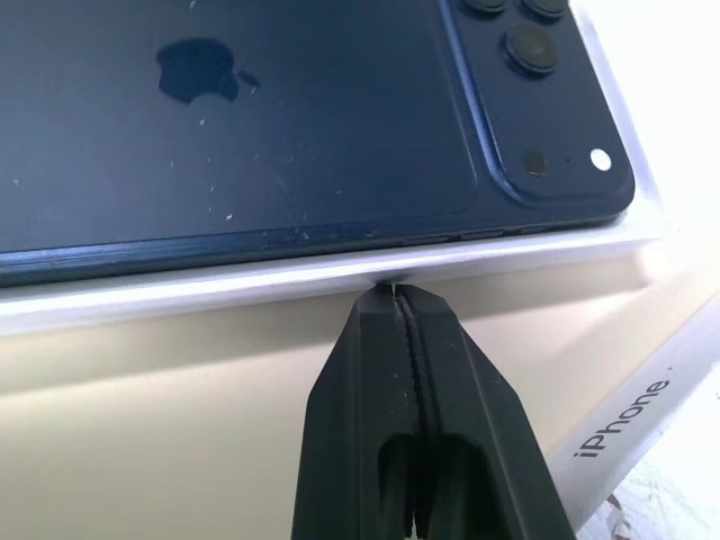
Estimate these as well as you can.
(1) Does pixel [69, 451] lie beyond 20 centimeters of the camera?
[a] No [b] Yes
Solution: a
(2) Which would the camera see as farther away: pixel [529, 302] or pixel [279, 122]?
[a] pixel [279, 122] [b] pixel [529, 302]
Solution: b
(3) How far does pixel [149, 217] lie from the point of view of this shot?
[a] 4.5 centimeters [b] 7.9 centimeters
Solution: b
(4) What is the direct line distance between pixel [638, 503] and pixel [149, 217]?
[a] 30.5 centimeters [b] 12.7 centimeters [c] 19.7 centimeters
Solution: b
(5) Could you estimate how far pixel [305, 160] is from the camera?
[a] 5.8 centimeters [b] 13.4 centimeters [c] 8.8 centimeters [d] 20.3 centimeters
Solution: c
